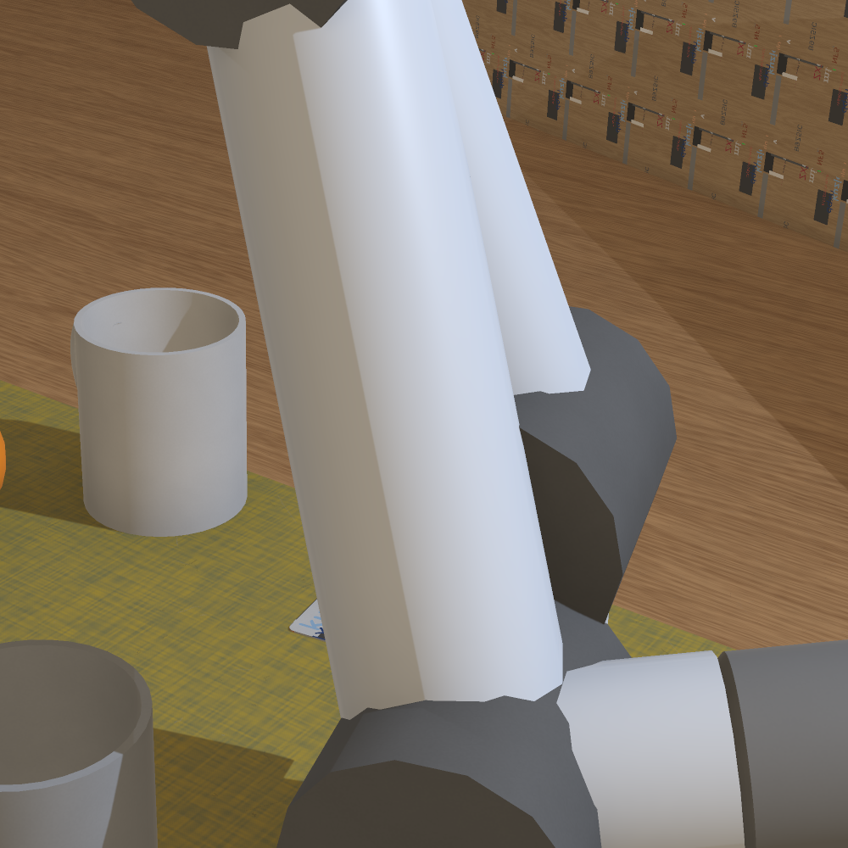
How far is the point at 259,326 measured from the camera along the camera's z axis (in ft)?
9.49

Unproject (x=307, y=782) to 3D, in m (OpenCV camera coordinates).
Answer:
(-0.030, 0.093, 0.446)

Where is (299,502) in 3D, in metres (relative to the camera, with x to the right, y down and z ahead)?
(-0.034, 0.022, 0.474)

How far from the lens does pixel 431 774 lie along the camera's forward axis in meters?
0.42

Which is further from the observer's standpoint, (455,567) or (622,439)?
(622,439)

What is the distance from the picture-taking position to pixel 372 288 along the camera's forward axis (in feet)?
1.46

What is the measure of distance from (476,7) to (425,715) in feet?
12.28

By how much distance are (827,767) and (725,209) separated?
3.16m

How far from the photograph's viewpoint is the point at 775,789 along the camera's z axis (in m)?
0.44

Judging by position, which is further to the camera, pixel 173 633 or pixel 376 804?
pixel 173 633

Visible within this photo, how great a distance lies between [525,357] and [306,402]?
72mm

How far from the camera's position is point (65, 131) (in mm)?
3807

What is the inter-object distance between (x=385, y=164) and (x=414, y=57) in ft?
0.10

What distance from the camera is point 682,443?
2.57 meters

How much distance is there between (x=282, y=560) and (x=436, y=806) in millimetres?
368

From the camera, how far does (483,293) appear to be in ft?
1.52

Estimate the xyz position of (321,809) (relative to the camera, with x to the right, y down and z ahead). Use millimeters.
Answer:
(-26, 98, 438)

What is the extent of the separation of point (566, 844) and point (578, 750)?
30 mm

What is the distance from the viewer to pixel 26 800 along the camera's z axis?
47.1cm

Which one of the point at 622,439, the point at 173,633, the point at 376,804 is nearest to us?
the point at 376,804

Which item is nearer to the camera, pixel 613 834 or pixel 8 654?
pixel 613 834

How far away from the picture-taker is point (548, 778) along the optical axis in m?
0.43

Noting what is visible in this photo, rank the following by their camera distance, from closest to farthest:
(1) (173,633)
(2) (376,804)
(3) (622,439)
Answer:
(2) (376,804) → (3) (622,439) → (1) (173,633)
